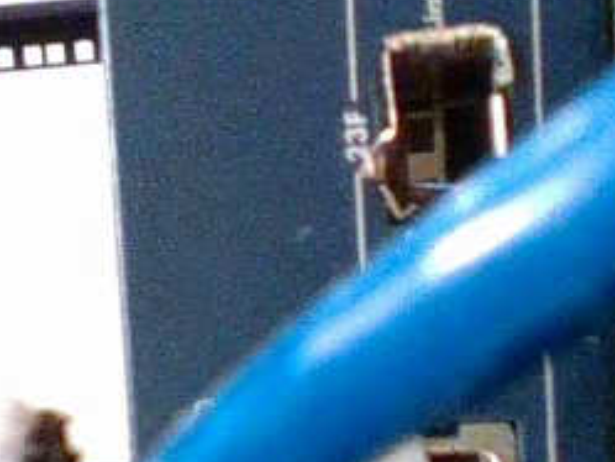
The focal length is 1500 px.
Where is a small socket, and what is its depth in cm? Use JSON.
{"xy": [445, 112], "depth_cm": 12.8}
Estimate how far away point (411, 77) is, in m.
0.127
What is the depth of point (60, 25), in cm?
75.6
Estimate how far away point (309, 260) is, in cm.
13.1
